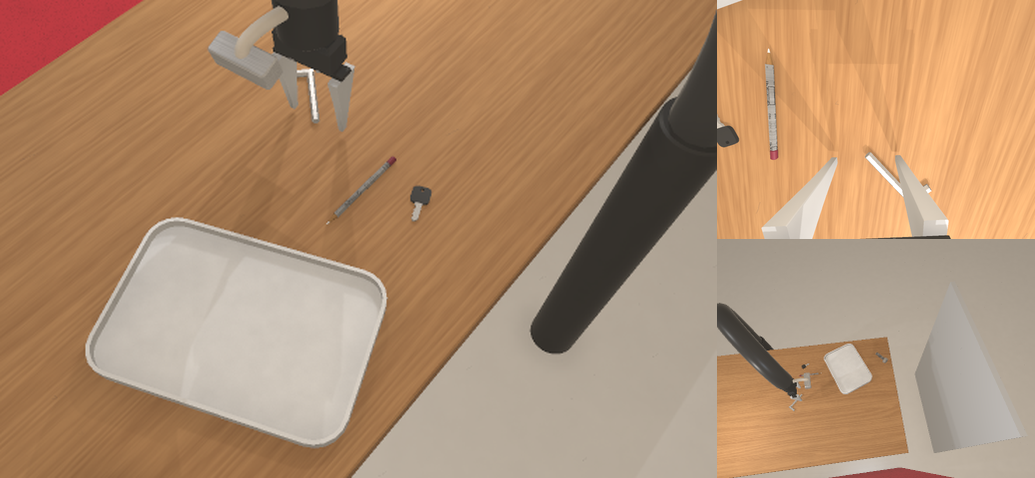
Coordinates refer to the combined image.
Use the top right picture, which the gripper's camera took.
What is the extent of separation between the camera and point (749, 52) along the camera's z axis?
0.137 m

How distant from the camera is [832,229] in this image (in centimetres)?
18.6

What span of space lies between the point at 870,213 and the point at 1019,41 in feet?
0.799

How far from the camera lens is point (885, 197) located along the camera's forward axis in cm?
17.4

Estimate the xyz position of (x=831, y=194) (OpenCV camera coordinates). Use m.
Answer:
(-0.055, 0.093, 0.174)

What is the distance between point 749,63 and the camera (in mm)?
139

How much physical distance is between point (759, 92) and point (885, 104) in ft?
0.432

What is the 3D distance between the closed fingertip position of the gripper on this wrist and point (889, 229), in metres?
0.110

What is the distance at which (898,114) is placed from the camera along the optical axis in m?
0.150

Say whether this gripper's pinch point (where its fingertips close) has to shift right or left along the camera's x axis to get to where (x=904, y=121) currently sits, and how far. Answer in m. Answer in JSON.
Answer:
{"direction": "right", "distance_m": 0.041}

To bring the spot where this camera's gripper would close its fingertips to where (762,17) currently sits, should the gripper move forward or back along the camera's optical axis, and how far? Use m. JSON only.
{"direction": "back", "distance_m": 0.024}

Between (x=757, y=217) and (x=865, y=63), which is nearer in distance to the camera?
(x=865, y=63)

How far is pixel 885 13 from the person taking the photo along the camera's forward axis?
5.04 inches

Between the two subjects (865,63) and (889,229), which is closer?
(865,63)

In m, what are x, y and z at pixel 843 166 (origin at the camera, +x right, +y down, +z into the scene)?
(-0.039, 0.055, 0.165)

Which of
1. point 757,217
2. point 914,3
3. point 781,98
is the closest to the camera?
point 914,3

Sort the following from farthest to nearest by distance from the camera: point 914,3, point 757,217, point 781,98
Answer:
1. point 757,217
2. point 781,98
3. point 914,3

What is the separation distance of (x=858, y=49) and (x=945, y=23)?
0.083m

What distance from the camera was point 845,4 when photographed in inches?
4.98

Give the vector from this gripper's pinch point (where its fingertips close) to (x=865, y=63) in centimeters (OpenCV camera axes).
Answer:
(0.0, -9.8, -1.5)

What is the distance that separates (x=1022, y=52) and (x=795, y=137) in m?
0.245

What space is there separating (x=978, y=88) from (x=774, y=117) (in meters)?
0.212

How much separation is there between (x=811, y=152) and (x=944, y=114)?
152mm

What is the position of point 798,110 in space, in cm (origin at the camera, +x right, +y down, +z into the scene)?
(-8.2, -0.9, 15.0)

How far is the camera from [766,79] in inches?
5.35

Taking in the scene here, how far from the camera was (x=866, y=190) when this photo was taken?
17.2 centimetres
